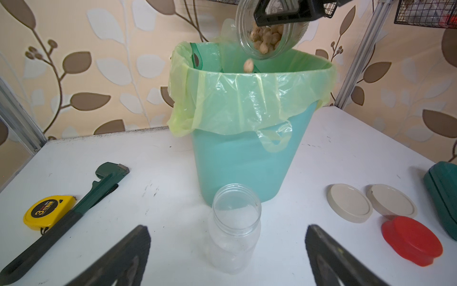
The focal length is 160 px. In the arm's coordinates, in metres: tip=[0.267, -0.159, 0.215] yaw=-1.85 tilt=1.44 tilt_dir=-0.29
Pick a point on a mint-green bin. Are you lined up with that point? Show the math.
Mint-green bin: at (232, 158)
Spot straight below the gripper: below the picture
Gap right in the picture ≈ 0.010 m
Gap up in the picture ≈ 0.129 m
Picture right, in the arm's axes = (cos(yaw), sin(yaw)) = (cos(-1.85), sin(-1.85)) = (-0.276, -0.961)
Picture up, in the arm's axes = (-sin(yaw), cos(yaw)) = (0.961, -0.276)
Move = gap right × picture right + gap up × picture up = 0.010 × (-0.276, -0.961) + 0.129 × (0.961, -0.276) = (0.121, -0.045) m
Target = tip + move = (0.267, -0.159) + (0.121, -0.045) = (0.388, -0.204) m
Length of the move = √(0.121² + (-0.045)²) = 0.129 m
Lined up (within 0.02 m)? 0.129 ≥ 0.02, so no
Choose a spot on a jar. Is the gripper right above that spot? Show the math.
Jar: at (227, 243)
Spot straight below the gripper: below the picture
Gap right in the picture ≈ 0.007 m
Gap up in the picture ≈ 0.042 m
Picture right, in the arm's axes = (cos(yaw), sin(yaw)) = (cos(-1.85), sin(-1.85)) = (-0.276, -0.961)
Picture up, in the arm's axes = (-sin(yaw), cos(yaw)) = (0.961, -0.276)
Move = gap right × picture right + gap up × picture up = 0.007 × (-0.276, -0.961) + 0.042 × (0.961, -0.276) = (0.038, -0.018) m
Target = tip + move = (0.267, -0.159) + (0.038, -0.018) = (0.305, -0.177) m
Length of the move = √(0.038² + (-0.018)²) = 0.042 m
Lined up (within 0.02 m)? 0.042 ≥ 0.02, so no
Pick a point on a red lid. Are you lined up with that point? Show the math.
Red lid: at (411, 239)
Spot straight below the gripper: below the picture
Gap right in the picture ≈ 0.327 m
Gap up in the picture ≈ 0.085 m
Picture right, in the arm's axes = (cos(yaw), sin(yaw)) = (cos(-1.85), sin(-1.85)) = (-0.276, -0.961)
Picture up, in the arm's axes = (-sin(yaw), cos(yaw)) = (0.961, -0.276)
Move = gap right × picture right + gap up × picture up = 0.327 × (-0.276, -0.961) + 0.085 × (0.961, -0.276) = (-0.009, -0.338) m
Target = tip + move = (0.267, -0.159) + (-0.009, -0.338) = (0.258, -0.497) m
Length of the move = √((-0.009)² + (-0.338)²) = 0.338 m
Lined up (within 0.02 m)? 0.338 ≥ 0.02, so no
